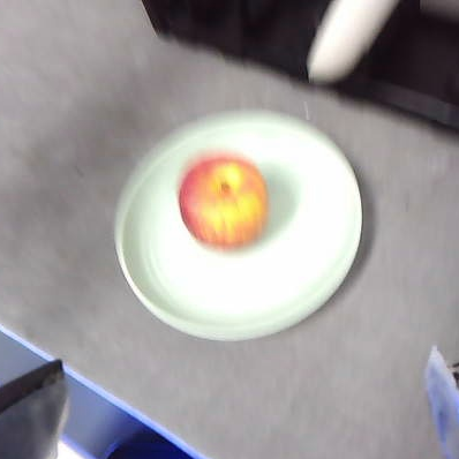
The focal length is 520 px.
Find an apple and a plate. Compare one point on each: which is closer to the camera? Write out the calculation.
Apple: at (223, 202), depth: about 37.5 cm
Plate: at (313, 255), depth: about 41.4 cm
Compare the depths: 37.5 < 41.4
Closer: apple
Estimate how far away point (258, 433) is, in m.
0.377
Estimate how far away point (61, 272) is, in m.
0.452
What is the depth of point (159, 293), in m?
0.416
